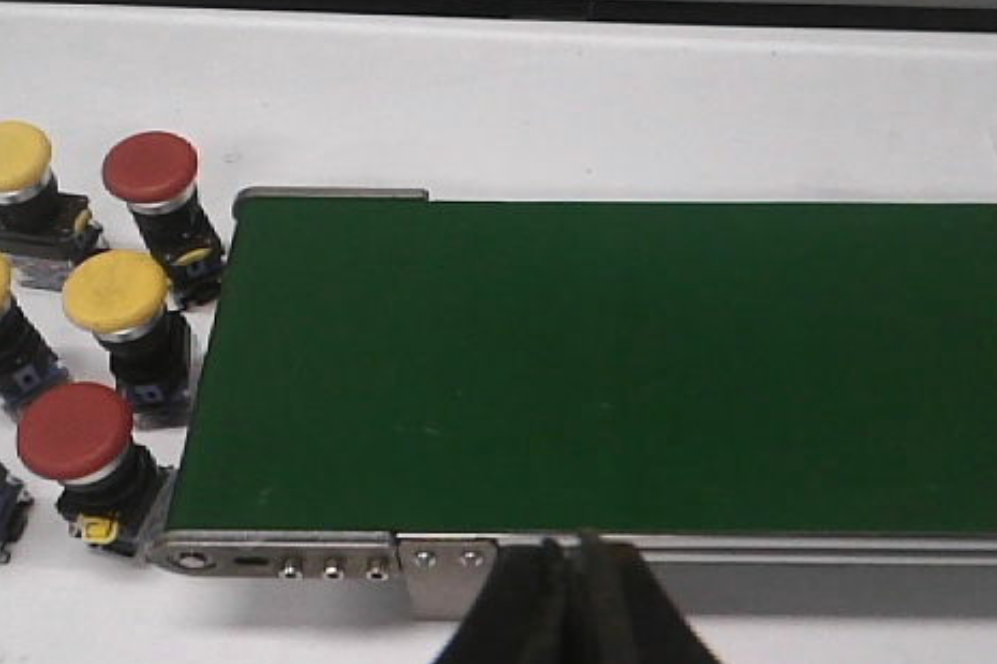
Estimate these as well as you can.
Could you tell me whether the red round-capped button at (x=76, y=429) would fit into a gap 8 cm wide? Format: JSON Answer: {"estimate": true}
